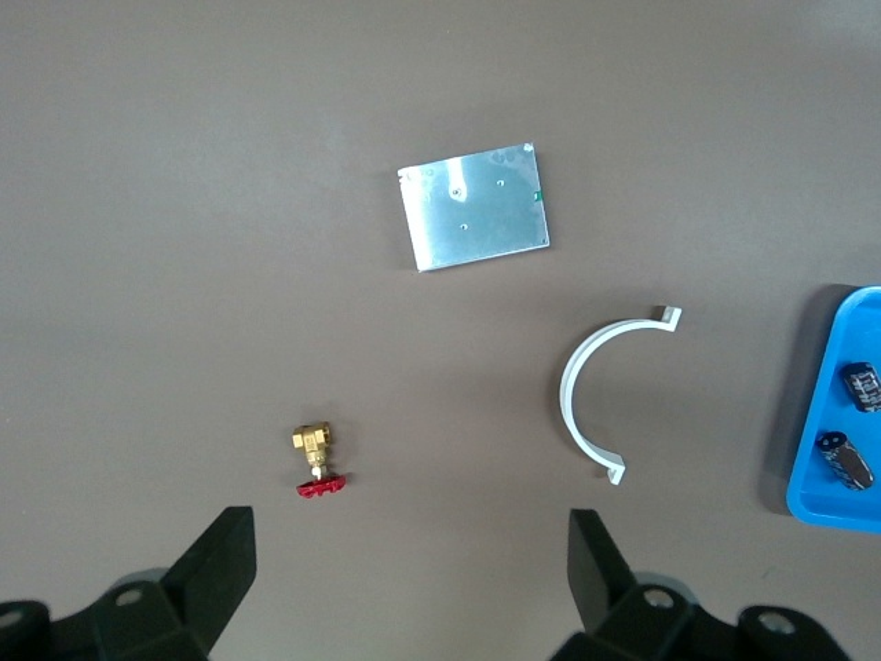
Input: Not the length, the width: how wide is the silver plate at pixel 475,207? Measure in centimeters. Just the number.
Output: 13.0
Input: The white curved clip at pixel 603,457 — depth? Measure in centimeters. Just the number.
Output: 56.7
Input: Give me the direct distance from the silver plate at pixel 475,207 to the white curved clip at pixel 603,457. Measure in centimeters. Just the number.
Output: 29.4
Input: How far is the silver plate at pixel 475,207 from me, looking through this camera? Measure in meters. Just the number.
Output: 0.509
